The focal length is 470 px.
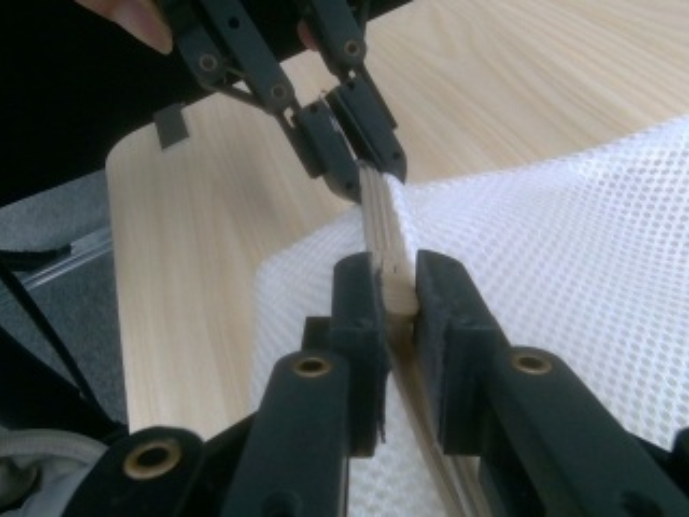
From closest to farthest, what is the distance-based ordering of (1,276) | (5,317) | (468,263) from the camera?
(468,263) < (1,276) < (5,317)

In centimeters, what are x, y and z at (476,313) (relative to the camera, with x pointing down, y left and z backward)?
(0.9, -2.2, -7.8)

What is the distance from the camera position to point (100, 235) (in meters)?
1.252

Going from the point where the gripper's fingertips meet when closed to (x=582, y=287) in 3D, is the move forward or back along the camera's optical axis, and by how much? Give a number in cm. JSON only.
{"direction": "forward", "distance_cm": 6.7}

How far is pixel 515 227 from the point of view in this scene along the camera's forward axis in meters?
0.203

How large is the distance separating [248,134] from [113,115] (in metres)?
0.967

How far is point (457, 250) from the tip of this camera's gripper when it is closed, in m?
0.095

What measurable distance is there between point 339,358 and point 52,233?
1486mm

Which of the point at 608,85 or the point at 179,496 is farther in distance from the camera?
the point at 608,85

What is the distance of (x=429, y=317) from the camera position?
0.086m

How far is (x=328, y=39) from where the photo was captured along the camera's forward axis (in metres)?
0.172

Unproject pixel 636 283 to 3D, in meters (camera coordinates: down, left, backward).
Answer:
(0.010, -0.112, -0.177)

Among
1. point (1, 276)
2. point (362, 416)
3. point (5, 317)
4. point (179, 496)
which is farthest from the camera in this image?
point (5, 317)

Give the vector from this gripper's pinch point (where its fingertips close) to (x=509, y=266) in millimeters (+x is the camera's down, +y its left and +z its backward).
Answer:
(-3, -57, -78)

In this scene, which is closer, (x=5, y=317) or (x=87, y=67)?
(x=87, y=67)

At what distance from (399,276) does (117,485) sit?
0.073 m

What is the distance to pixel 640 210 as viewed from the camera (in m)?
0.196

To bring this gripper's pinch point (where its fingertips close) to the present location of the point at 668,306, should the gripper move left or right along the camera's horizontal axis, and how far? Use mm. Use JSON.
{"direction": "right", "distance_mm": 108}

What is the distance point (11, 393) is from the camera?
343 mm

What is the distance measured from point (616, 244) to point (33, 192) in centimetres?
142.4

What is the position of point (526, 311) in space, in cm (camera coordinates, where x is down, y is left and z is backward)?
(2.0, -6.9, -17.7)

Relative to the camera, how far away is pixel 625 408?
0.489 ft

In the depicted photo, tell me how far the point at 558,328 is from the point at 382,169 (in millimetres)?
88

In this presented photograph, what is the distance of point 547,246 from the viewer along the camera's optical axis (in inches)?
7.65

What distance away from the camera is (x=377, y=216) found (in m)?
0.146

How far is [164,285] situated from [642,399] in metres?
0.219

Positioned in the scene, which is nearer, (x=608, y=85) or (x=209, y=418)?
(x=209, y=418)
